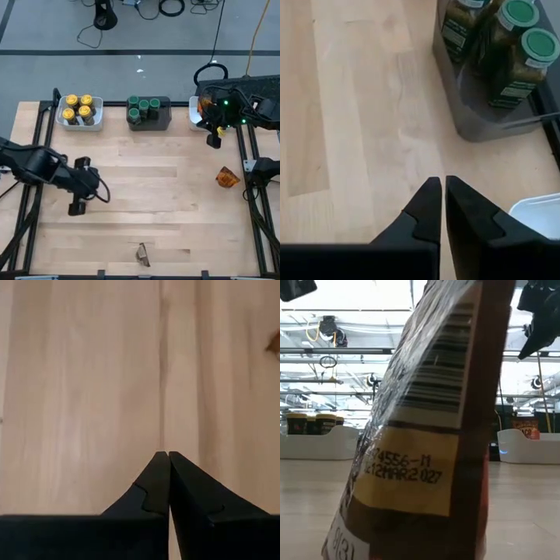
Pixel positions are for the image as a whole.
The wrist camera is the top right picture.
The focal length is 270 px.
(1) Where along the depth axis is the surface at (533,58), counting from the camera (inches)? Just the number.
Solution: 11.2
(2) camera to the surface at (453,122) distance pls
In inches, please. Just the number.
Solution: 14.5
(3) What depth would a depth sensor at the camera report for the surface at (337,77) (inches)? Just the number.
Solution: 14.5
